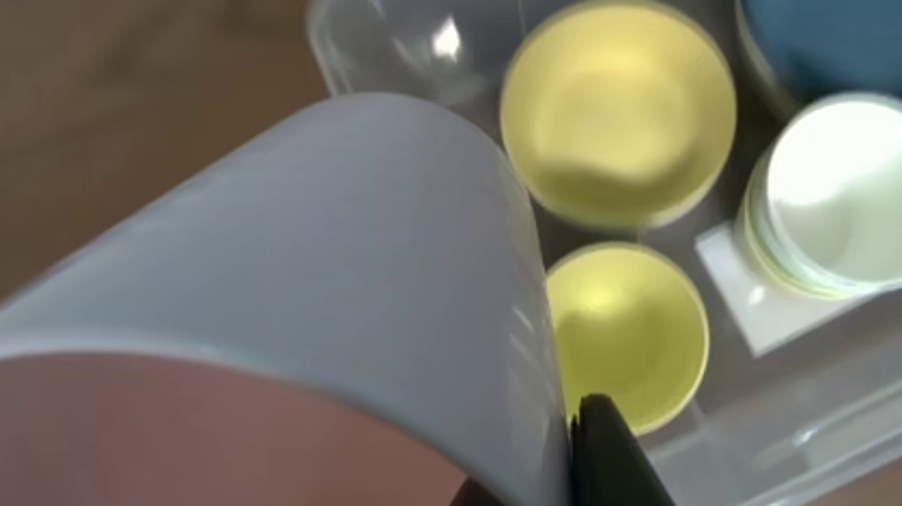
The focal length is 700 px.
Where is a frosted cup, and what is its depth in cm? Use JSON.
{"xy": [851, 216], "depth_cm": 34.7}
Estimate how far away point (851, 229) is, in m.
0.347
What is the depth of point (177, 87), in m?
0.462
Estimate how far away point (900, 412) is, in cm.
37.1
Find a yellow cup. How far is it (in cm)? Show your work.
Pixel: (631, 328)
Edge pixels: (616, 243), (647, 430)
Apparent size = √((647 - 616)² + (430 - 243)²) = 190 px
Physical size ≈ 7.5 cm
Depth = focal length · physical size / apparent size = 700 · 7.5 / 190 = 27.6 cm
